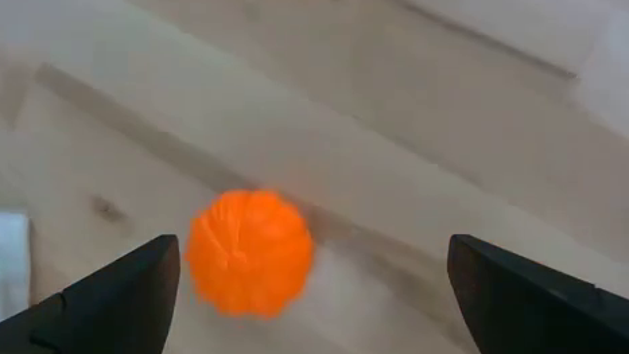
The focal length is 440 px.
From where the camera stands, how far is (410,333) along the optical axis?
189 mm

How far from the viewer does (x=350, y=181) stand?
19.1 cm

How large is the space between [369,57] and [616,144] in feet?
0.34

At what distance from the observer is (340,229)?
19.2 cm

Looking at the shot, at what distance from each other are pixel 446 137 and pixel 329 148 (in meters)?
0.05

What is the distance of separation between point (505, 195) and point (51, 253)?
212 millimetres

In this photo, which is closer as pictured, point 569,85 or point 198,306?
point 569,85

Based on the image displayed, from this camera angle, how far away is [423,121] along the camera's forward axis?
7.36 inches

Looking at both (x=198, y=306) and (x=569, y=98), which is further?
(x=198, y=306)

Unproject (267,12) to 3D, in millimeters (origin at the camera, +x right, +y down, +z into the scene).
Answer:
(-21, -73, 194)

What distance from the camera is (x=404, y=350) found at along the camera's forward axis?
0.622 feet

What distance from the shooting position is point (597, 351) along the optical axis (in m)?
0.07

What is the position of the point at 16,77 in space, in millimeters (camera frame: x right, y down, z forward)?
(-150, -50, 209)

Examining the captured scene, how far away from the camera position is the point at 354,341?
0.19 meters

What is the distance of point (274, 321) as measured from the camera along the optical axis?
0.644 ft

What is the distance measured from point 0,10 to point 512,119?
24.8cm

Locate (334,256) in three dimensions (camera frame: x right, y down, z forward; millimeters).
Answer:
(8, 35, 192)

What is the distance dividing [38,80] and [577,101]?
24.3 cm

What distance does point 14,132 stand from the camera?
21.0 centimetres

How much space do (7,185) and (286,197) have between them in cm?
14.4
